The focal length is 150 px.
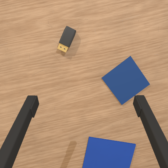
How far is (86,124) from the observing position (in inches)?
10.08

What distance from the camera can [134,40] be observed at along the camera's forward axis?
0.767ft

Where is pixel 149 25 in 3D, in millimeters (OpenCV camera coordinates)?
(102, -92, 230)

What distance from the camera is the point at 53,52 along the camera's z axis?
0.767 ft

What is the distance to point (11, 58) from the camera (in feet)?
0.767

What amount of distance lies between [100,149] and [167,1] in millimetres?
263

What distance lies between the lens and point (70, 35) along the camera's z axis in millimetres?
221

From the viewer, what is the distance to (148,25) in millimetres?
230

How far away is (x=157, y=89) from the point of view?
9.80 inches

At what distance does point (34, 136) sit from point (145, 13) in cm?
26.7

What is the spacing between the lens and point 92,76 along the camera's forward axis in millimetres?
242

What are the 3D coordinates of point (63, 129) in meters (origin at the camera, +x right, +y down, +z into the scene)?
(-0.034, 0.077, 0.256)

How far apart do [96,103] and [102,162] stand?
0.110 metres
